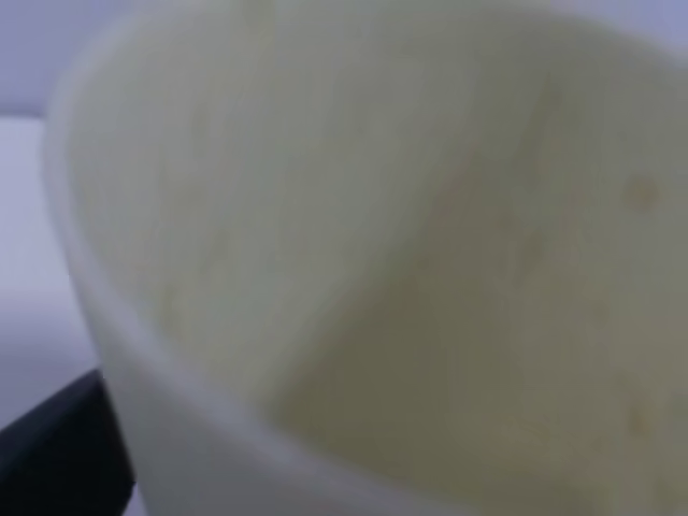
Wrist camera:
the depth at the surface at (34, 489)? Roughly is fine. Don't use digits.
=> Nine centimetres.
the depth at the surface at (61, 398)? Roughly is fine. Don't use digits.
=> Eleven centimetres.
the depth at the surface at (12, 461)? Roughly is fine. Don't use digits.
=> Nine centimetres.
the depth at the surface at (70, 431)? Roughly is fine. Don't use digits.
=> Ten centimetres.
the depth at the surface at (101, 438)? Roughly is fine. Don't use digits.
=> Eleven centimetres.
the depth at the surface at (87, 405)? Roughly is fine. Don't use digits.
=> Eleven centimetres.
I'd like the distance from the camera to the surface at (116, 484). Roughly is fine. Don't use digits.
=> Twelve centimetres.
